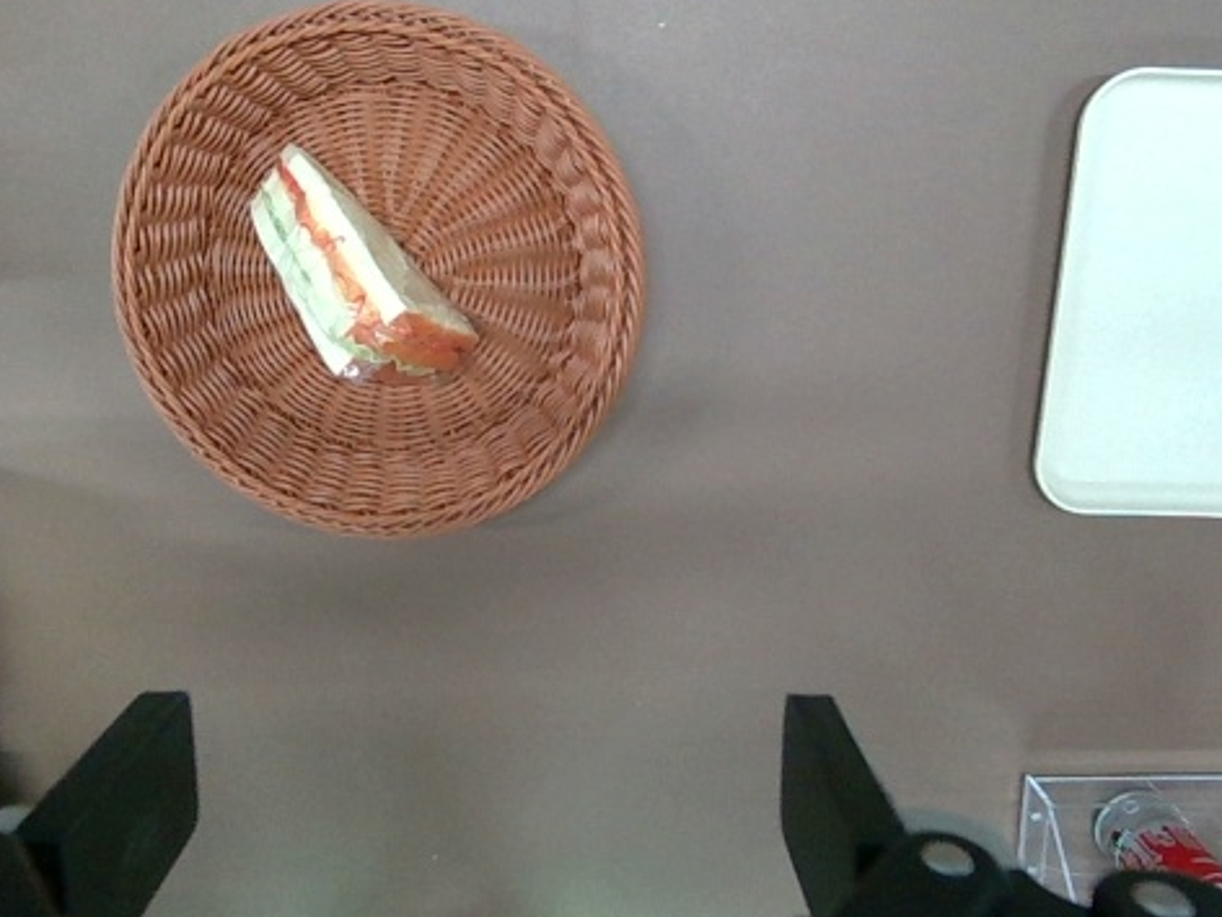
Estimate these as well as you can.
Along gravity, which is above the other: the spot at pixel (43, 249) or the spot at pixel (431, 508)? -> spot at pixel (431, 508)
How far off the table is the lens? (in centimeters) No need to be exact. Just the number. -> 60
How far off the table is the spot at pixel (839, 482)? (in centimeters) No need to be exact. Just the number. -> 0
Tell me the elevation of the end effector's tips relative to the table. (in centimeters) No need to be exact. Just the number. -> 45
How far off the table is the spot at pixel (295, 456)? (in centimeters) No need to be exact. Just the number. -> 3
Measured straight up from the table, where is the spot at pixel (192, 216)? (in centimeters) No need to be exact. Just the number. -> 2
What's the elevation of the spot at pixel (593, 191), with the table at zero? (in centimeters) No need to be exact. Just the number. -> 5
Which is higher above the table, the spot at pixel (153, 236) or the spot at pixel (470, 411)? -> spot at pixel (153, 236)
